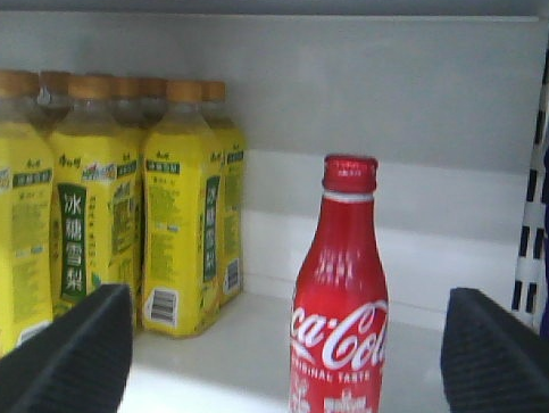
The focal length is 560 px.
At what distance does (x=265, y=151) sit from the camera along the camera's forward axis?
568mm

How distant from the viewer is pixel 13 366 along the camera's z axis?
8.4cm

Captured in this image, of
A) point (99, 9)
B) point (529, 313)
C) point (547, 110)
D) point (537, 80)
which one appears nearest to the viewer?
point (547, 110)

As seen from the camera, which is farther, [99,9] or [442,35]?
[99,9]

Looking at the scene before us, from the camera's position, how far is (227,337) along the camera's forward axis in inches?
19.79

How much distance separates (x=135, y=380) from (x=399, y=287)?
0.257m

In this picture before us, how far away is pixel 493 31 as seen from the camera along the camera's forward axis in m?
0.466

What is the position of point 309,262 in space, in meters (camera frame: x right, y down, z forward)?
(0.019, 0.030, 0.296)

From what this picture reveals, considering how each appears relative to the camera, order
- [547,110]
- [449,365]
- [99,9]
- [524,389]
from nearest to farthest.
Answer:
1. [524,389]
2. [449,365]
3. [547,110]
4. [99,9]

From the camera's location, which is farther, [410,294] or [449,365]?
[410,294]

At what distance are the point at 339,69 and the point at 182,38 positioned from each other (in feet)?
0.566

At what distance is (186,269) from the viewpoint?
0.482 metres

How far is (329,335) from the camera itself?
0.286 m

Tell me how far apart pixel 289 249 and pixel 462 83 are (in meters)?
0.234

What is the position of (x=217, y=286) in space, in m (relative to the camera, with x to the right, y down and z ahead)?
(-0.052, 0.074, 0.524)

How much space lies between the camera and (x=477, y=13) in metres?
0.456

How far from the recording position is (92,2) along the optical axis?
0.563 m

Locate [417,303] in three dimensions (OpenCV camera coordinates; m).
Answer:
(0.138, 0.093, 0.539)

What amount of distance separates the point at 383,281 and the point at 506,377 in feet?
0.673

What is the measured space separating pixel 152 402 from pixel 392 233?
0.262 metres

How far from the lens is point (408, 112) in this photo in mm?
507

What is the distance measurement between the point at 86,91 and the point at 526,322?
16.64 inches

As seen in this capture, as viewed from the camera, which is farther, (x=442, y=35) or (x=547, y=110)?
(x=442, y=35)
